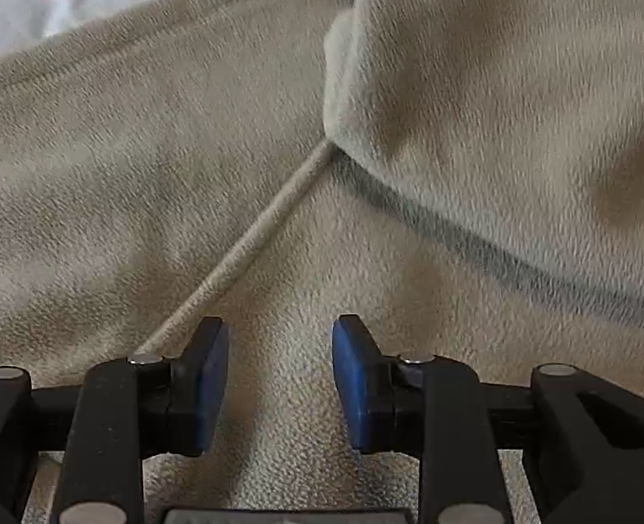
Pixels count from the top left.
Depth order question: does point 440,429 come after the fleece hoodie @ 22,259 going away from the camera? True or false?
false
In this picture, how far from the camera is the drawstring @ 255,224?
The drawstring @ 255,224 has a depth from the camera of 23.5cm.
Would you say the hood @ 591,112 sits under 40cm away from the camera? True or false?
true
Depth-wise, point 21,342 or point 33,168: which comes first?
Comparing how far point 21,342 and point 33,168 are from the camera, the nearer is point 21,342.
